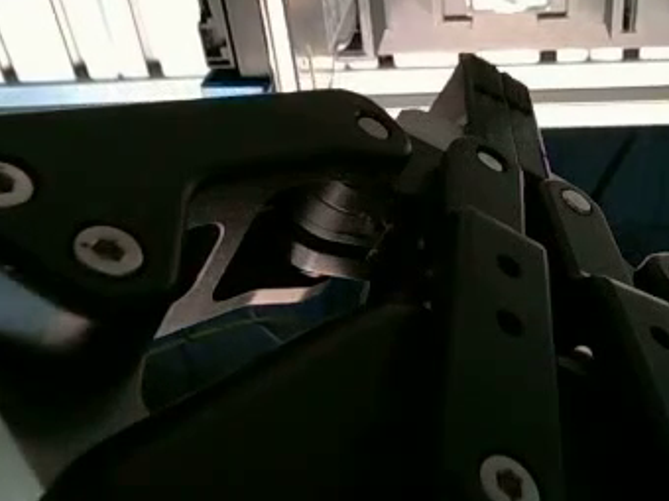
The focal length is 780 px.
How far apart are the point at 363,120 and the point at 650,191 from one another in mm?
1356

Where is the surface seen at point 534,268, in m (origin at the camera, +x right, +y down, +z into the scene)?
(0.025, 0.002, 0.096)

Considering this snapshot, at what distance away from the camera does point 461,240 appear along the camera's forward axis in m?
0.09

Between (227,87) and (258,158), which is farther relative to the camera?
(227,87)

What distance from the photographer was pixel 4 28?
1.325 ft

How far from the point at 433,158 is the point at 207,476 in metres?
0.07

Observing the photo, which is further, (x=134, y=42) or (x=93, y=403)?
(x=134, y=42)

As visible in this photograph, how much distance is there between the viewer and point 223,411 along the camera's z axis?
7.3 cm

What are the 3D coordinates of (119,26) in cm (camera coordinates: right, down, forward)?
(-10.7, -11.2, 39.3)

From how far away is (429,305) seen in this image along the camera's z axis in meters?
0.09

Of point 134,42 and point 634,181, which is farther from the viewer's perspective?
point 634,181

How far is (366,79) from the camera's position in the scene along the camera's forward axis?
15.32 inches

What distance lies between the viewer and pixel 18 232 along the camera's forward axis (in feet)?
0.24

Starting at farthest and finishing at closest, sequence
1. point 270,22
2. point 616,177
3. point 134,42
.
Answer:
point 616,177
point 134,42
point 270,22

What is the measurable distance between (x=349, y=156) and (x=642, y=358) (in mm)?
46

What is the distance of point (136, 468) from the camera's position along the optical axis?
0.07 metres

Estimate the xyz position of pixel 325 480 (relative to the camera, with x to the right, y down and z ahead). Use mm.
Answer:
(-1, 20, 71)

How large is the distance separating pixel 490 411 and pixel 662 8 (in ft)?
1.03

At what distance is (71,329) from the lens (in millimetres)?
74

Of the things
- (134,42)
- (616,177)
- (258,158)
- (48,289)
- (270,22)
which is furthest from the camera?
(616,177)

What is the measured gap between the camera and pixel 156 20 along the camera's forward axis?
0.39 meters

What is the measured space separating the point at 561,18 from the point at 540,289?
0.28 meters
